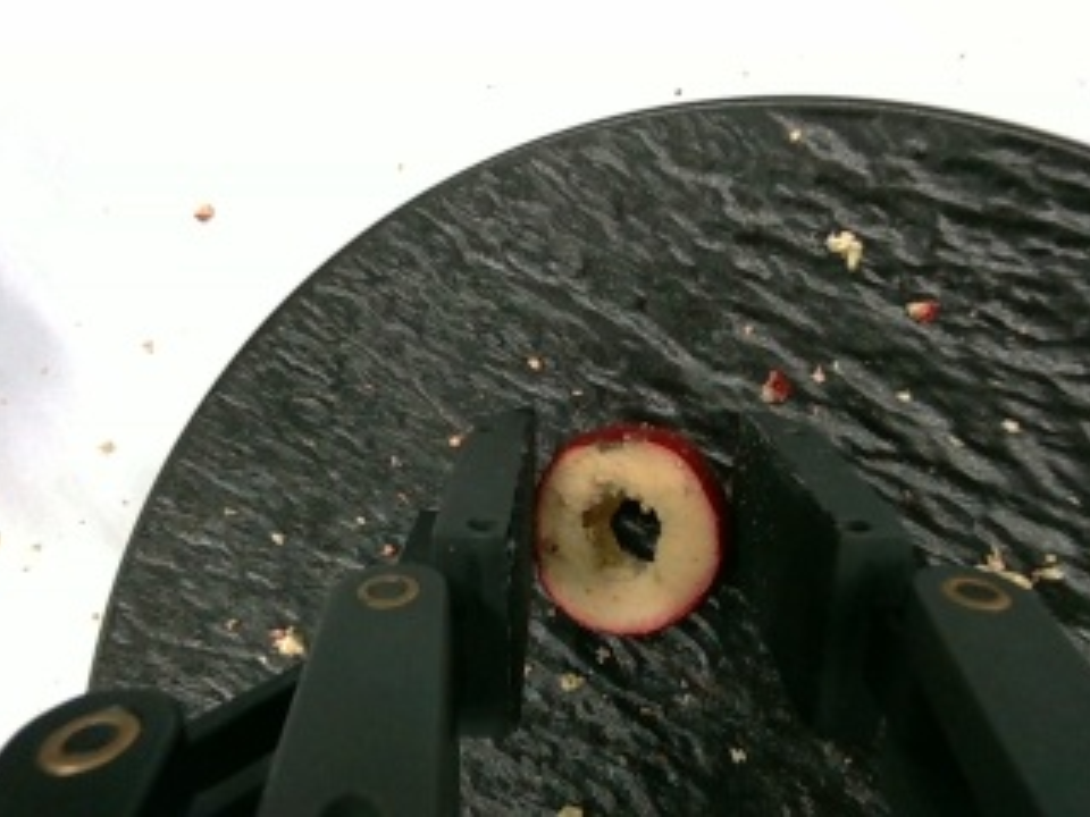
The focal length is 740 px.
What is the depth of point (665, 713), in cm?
11.4
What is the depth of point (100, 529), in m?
0.159
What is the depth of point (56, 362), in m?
0.169
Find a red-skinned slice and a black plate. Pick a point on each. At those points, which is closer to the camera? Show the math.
Red-skinned slice: at (625, 594), depth ≈ 8.6 cm
Black plate: at (614, 257), depth ≈ 11.7 cm
Compare the depths: 8.6 < 11.7
Answer: red-skinned slice
